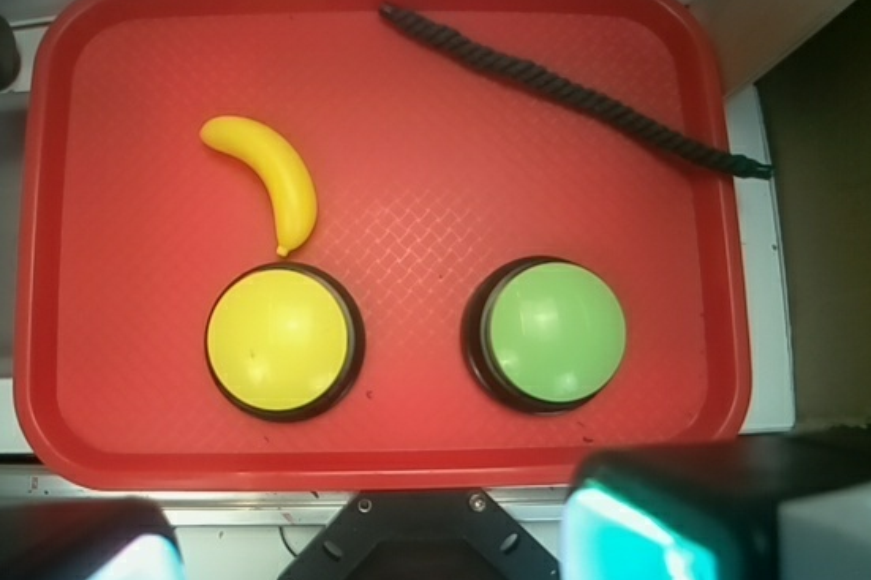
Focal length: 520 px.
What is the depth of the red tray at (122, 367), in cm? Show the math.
Physical span ≈ 43.7 cm
Edge pixels: (21, 230), (737, 230)
Span in pixels = 737 - 21 = 716 px
Distance = focal length · physical span / span in pixels = 520 · 43.7 / 716 = 31.7 cm
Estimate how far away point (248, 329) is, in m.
0.281
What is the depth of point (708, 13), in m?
0.314
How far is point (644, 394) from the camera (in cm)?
31.3
